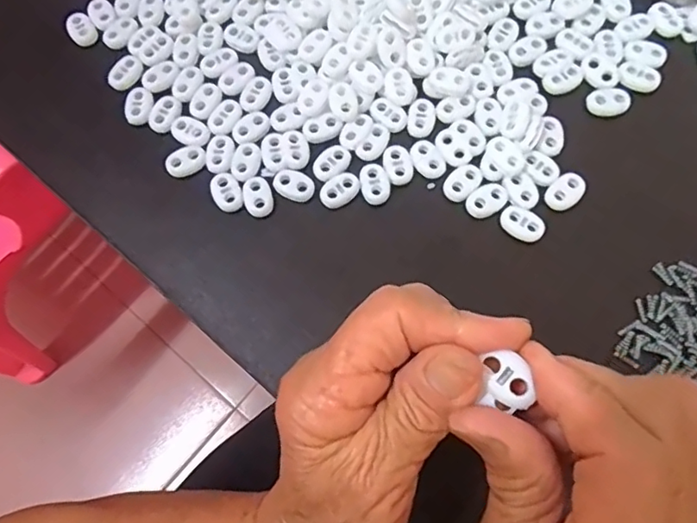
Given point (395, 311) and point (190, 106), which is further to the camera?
point (190, 106)

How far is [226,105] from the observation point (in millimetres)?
314

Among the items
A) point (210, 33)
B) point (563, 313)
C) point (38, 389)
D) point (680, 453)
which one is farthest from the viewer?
point (38, 389)

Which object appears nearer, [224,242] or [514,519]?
[514,519]

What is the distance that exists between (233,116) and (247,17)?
68 millimetres

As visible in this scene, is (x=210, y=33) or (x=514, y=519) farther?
(x=210, y=33)

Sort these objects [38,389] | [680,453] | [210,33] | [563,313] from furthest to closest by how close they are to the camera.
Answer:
[38,389]
[210,33]
[563,313]
[680,453]

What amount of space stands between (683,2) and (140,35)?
0.316m

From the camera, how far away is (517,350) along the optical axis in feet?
0.592

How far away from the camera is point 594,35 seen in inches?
12.83

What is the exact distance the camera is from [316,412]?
0.580ft

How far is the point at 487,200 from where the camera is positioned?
0.973 ft

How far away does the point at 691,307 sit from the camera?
28.1 cm

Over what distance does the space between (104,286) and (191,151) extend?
34.69 inches

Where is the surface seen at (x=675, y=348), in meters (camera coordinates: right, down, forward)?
(0.156, 0.041, 0.275)

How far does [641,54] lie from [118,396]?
102.1 centimetres

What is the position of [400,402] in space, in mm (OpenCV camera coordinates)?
(17, 45, 182)

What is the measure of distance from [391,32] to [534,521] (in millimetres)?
251

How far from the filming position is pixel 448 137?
0.306 m

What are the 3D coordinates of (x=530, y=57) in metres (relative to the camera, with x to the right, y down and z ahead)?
(0.103, -0.115, 0.322)

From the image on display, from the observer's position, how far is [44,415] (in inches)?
41.90

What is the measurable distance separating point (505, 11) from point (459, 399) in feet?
0.825

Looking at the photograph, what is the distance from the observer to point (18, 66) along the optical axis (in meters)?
0.563
